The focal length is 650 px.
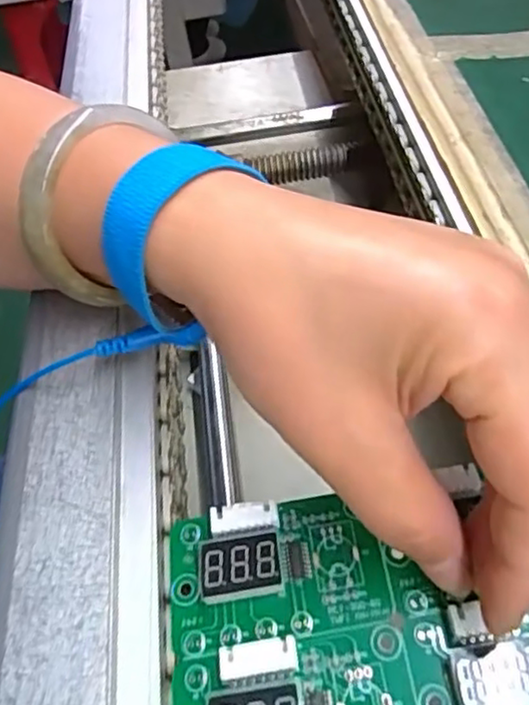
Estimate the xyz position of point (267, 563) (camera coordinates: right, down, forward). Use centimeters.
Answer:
(0.1, 5.6, 19.9)

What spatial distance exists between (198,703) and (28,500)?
2.90 inches

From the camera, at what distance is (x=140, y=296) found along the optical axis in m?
0.187

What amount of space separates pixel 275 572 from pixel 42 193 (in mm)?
131

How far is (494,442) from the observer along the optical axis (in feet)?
0.480

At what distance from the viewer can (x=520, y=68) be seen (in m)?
0.307

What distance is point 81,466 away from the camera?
21.4 centimetres

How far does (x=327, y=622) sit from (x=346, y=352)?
0.087m

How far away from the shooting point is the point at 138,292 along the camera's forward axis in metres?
0.186

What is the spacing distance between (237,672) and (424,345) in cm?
10.2

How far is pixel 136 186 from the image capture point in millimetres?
177

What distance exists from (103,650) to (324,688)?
58 mm

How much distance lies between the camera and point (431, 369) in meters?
0.145

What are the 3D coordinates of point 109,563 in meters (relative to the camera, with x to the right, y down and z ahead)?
(-0.043, 0.056, 0.199)

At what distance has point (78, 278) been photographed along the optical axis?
0.212 meters

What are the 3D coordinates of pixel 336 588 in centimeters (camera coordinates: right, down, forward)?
(2.1, 6.4, 20.1)

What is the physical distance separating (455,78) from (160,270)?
21.2 cm

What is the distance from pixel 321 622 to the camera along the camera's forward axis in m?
0.197
